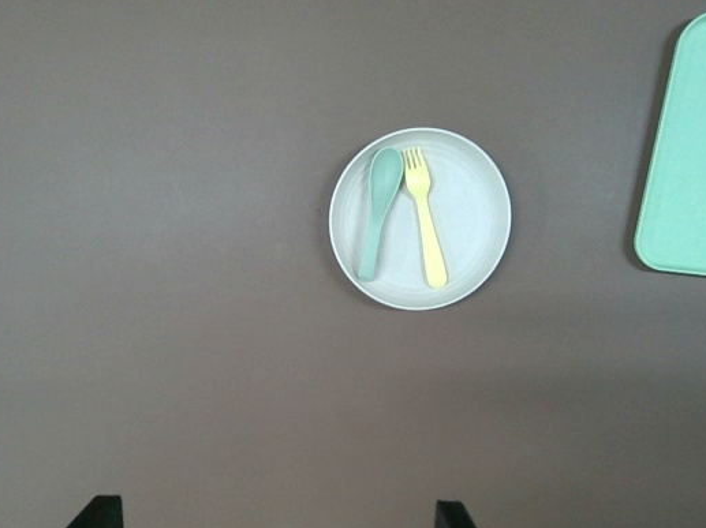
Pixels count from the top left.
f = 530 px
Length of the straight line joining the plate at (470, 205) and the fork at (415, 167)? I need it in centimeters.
roughly 7.7 centimeters
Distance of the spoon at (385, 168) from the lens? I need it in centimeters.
Maybe 58.8 centimeters.
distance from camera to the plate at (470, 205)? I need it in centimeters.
About 60.1 centimeters from the camera.
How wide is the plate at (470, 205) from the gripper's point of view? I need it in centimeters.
That'd be about 20.3 centimeters.
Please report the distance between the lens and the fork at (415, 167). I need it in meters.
Approximately 0.588 meters.
